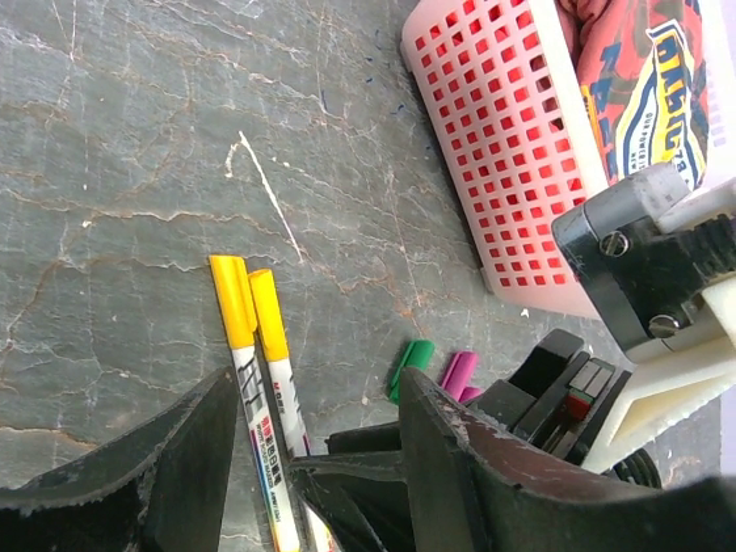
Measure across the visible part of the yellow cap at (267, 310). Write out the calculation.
True size ≈ 4.1 cm
Endpoints: (259, 270), (277, 360)
Size in pixels = √((277 − 259)² + (360 − 270)²) = 92 px
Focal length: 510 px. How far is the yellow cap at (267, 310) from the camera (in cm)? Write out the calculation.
Distance = focal length × true size ÷ size in pixels = 510 × 4.1 ÷ 92 = 22.7 cm
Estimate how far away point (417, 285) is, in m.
0.310
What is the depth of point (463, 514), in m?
0.081
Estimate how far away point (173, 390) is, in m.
0.207
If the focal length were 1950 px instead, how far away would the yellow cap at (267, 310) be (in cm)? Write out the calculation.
Distance = focal length × true size ÷ size in pixels = 1950 × 4.1 ÷ 92 = 86.9 cm
